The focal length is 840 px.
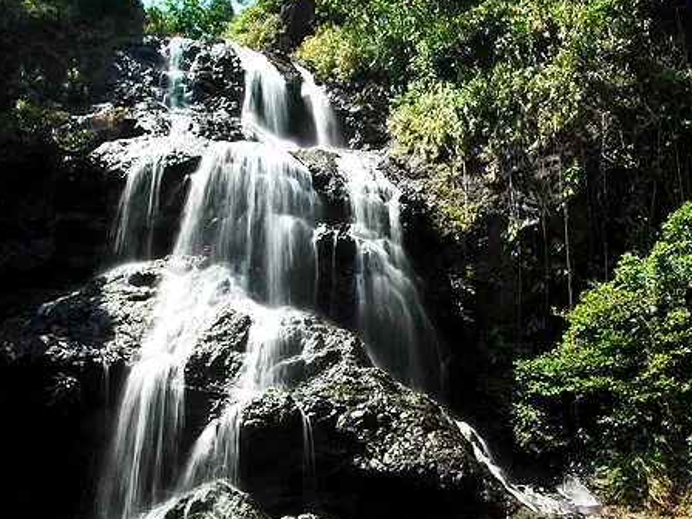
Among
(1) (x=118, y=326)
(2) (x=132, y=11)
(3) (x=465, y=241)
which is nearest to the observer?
(1) (x=118, y=326)

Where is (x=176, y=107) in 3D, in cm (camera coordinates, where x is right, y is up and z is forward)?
(-377, 340, 1927)

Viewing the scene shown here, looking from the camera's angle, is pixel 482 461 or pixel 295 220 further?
pixel 295 220

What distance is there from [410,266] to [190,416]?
5.57m

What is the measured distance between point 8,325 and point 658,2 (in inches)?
552

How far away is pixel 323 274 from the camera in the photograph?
14781mm

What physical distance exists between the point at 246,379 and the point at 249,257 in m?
3.27

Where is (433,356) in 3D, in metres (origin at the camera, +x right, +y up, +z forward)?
(1.60, -1.77, 15.19)

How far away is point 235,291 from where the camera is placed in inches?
558

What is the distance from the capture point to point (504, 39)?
61.3 feet

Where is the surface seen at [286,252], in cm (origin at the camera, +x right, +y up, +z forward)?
(-104, 12, 1491)

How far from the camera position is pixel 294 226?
597 inches

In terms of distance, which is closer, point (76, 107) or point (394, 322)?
point (394, 322)

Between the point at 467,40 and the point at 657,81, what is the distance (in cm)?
488

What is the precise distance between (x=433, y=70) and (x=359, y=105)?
1996 mm

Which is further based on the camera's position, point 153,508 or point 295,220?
point 295,220

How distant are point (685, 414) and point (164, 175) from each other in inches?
393

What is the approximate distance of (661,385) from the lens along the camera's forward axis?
13.0 meters

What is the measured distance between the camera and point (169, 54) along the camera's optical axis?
20.7 m

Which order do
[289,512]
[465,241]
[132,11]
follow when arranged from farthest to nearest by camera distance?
[132,11] → [465,241] → [289,512]

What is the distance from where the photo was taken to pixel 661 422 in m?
13.0

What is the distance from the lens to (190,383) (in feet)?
39.7

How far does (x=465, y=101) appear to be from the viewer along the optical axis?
1771 centimetres
